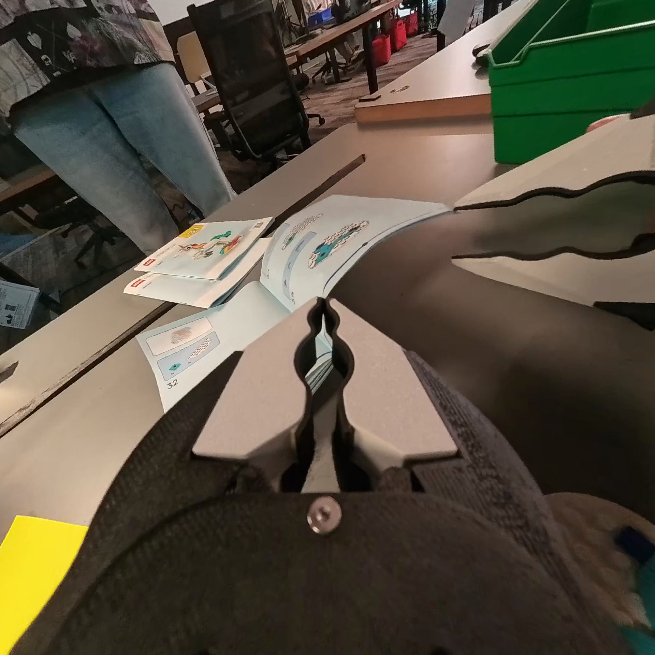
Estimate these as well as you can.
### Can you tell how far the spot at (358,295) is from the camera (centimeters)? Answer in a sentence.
The spot at (358,295) has a depth from the camera of 23.6 cm.

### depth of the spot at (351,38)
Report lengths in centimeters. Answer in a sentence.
Seen from the camera, the spot at (351,38) lies at a depth of 417.4 cm.

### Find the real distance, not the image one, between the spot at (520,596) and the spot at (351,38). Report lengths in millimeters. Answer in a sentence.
The spot at (520,596) and the spot at (351,38) are 6066 mm apart.

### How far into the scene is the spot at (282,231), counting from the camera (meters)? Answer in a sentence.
The distance from the camera to the spot at (282,231) is 0.222 m.

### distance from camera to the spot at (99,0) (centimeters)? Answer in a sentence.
The range from the camera to the spot at (99,0) is 54.0 cm.

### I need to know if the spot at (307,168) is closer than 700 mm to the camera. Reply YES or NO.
YES

